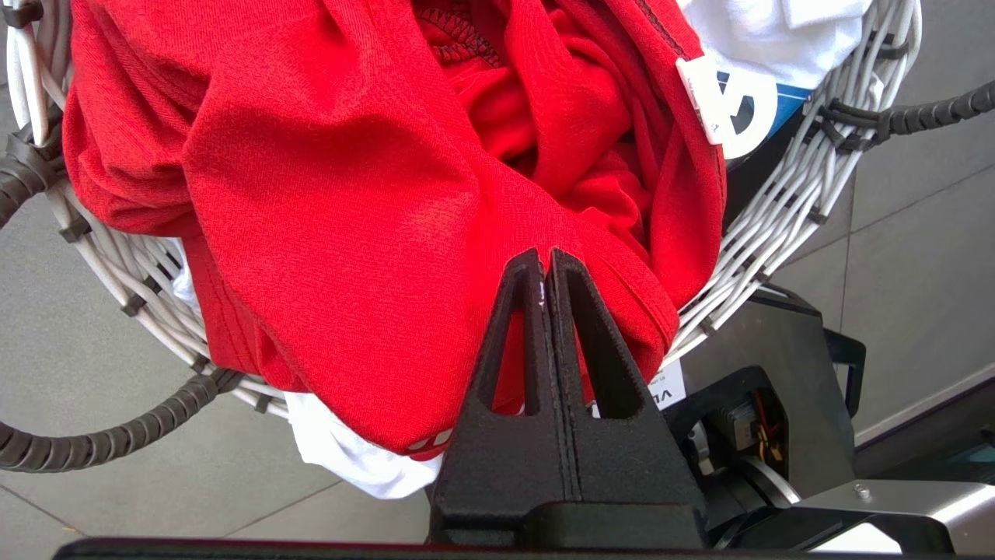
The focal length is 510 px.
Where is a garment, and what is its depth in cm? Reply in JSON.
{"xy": [327, 194], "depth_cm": 12.4}
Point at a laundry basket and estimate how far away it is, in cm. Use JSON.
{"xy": [786, 218], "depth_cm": 28.2}
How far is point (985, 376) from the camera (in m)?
1.217
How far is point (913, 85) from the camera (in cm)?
67.9
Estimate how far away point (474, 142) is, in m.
0.144
